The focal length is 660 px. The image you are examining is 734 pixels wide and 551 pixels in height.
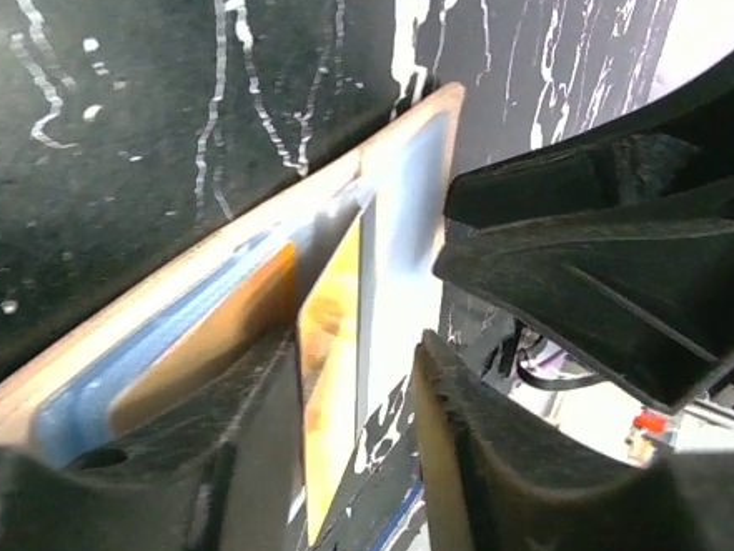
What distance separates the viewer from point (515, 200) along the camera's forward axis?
20.8cm

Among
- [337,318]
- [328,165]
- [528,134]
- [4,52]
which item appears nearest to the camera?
[4,52]

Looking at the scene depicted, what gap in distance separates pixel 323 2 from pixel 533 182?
10.0cm

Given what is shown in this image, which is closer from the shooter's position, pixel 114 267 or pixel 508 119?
pixel 114 267

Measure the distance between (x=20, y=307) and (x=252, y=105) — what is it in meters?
0.053

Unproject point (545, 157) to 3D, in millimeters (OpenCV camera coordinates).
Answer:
(55, -36, 201)

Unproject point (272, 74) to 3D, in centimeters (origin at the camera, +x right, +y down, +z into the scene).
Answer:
(-1.8, -3.8, 12.2)

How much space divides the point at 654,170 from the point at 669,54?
0.538 metres

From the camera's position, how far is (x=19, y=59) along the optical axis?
78mm

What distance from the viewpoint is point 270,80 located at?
0.122 m

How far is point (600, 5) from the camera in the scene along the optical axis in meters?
0.330

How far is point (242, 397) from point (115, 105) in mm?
47

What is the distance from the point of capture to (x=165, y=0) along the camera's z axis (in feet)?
0.309

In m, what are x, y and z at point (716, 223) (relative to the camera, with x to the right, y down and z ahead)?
(0.085, -0.013, 0.158)

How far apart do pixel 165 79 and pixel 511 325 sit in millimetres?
356

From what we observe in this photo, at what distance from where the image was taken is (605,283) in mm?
187

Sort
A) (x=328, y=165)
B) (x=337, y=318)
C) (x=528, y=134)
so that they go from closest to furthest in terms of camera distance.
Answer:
(x=328, y=165), (x=337, y=318), (x=528, y=134)

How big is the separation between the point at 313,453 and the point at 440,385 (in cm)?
8.4

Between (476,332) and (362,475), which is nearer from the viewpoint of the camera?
(362,475)

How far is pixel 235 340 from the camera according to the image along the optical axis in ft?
0.437

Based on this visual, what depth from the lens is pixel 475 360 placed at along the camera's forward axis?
0.372 metres

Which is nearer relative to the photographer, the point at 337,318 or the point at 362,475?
the point at 337,318

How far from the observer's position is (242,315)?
5.21 inches
